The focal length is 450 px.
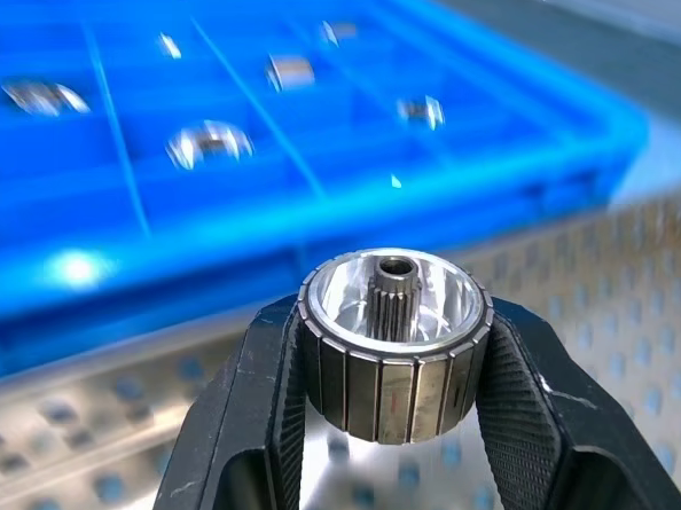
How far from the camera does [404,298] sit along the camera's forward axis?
3.10 inches

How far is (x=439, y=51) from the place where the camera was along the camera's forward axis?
254 mm

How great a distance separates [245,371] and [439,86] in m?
0.228

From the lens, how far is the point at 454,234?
0.160 m

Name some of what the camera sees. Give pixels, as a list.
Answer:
- metal rollers [392,343]

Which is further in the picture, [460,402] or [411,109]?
[411,109]

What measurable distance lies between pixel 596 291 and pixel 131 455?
0.606 ft

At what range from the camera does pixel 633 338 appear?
0.177m

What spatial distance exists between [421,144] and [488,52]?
0.065 m

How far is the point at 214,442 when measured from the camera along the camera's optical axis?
0.188 feet

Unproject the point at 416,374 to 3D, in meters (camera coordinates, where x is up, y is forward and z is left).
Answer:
(-0.019, 0.070, -0.012)

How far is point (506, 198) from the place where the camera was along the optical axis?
0.162 meters

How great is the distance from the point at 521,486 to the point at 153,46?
0.285m

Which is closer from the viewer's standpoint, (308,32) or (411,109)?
(411,109)

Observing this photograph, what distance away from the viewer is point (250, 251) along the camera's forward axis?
0.119 m

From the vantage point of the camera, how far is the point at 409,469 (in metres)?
0.131

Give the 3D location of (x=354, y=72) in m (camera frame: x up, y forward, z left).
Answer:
(0.103, 0.254, -0.008)

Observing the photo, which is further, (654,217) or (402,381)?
(654,217)
